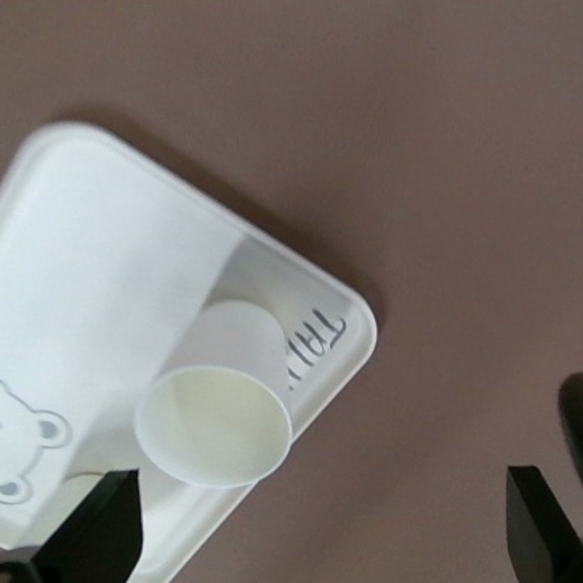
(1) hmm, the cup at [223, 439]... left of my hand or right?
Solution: left
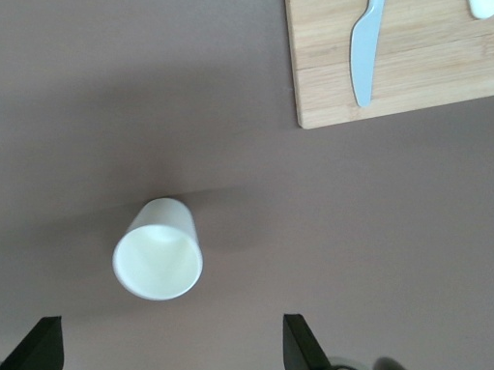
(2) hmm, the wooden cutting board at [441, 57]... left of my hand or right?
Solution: right
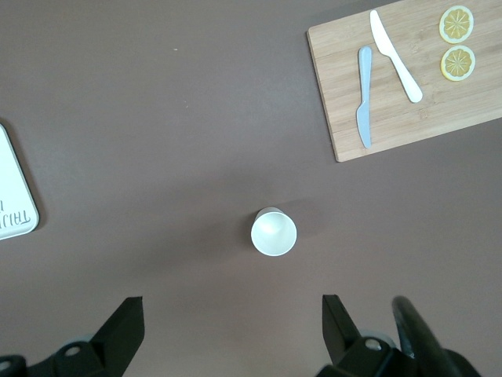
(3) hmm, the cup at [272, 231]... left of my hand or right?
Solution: right
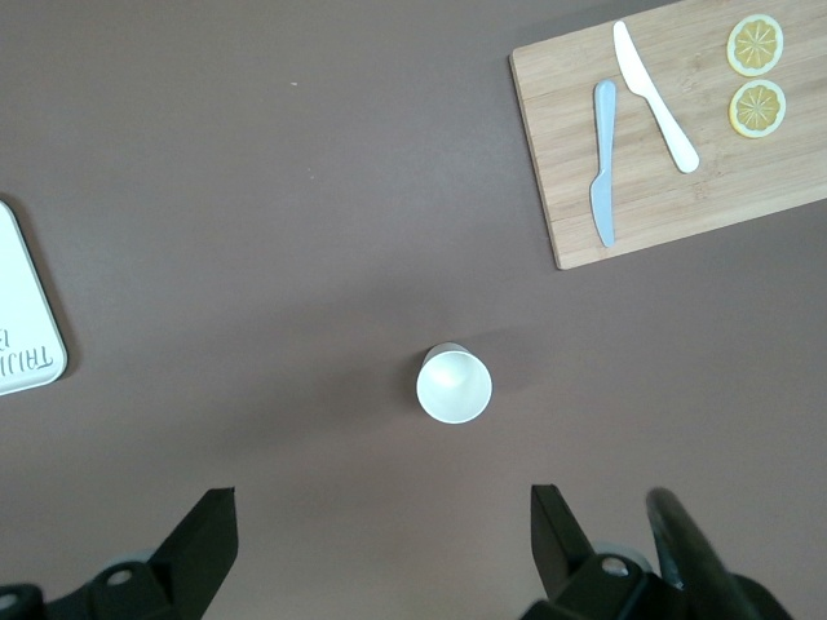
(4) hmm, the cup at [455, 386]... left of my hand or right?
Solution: right
